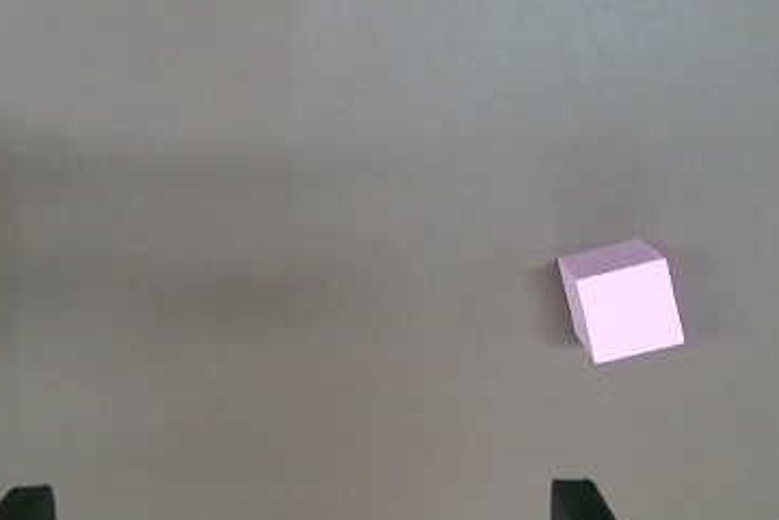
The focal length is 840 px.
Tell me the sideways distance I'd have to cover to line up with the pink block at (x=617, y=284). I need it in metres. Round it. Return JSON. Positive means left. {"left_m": -0.18}
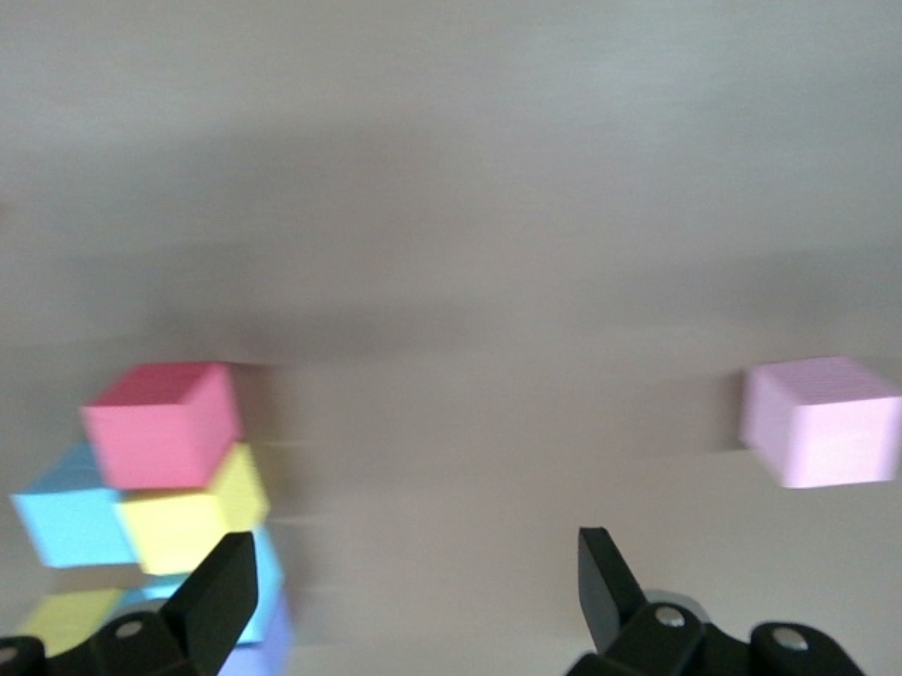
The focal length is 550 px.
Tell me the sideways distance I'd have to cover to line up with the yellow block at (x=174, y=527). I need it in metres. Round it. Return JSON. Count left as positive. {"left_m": 0.17}
